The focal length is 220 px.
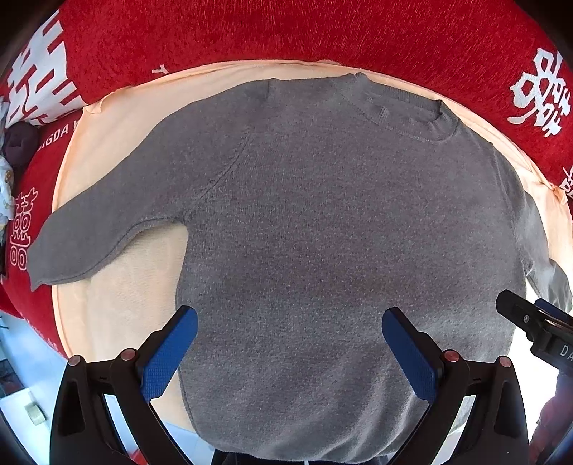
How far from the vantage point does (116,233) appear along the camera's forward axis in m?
0.19

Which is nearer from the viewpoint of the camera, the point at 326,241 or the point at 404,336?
the point at 404,336

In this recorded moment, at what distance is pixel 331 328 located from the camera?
180 mm

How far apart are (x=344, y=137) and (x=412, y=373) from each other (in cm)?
20.7

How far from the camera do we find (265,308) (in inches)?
7.17

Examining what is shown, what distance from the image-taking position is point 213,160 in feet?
0.62

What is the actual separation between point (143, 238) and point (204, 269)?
0.252ft

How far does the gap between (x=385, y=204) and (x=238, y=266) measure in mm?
148

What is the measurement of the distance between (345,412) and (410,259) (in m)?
0.16

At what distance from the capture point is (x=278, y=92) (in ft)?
0.65

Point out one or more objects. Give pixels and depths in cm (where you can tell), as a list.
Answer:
- peach cloth (118, 307): 18.7 cm
- red plush blanket (286, 32)
- small grey knit sweater (322, 222): 19.0 cm
- pale floor (25, 375)

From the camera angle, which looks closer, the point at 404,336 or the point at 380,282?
the point at 404,336

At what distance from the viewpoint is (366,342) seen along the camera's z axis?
6.89 inches

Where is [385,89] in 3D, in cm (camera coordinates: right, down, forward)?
(12.9, -19.8, 20.8)

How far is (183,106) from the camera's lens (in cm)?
20.6

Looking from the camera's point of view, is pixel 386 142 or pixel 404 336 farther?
pixel 386 142

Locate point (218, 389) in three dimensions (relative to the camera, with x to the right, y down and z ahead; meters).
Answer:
(-0.061, 0.136, 0.168)

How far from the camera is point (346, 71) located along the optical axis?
0.698ft
